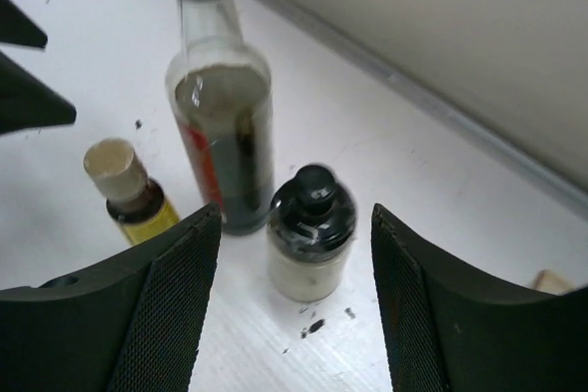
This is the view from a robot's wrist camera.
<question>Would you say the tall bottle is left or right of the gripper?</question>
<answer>left</answer>
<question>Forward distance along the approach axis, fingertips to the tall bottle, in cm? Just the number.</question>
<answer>9.9</answer>
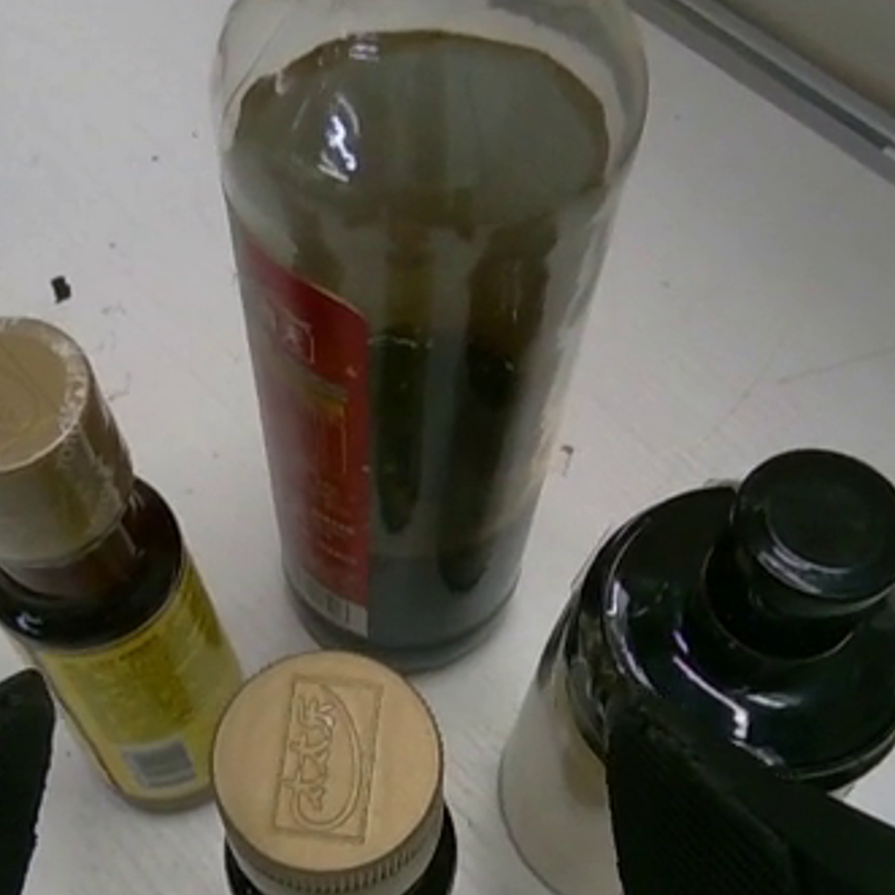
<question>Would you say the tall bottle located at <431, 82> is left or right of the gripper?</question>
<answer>right</answer>
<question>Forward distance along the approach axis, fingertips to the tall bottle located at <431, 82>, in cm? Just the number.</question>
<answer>5.7</answer>
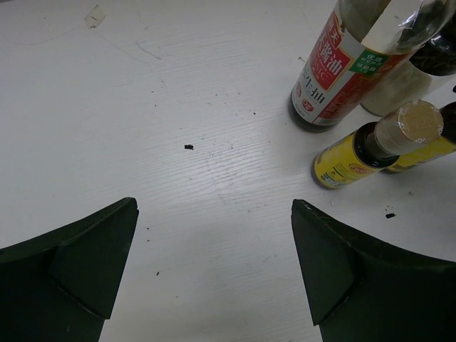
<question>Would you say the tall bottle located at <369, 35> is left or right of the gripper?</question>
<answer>right</answer>
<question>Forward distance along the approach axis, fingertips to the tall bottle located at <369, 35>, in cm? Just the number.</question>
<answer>9.2</answer>
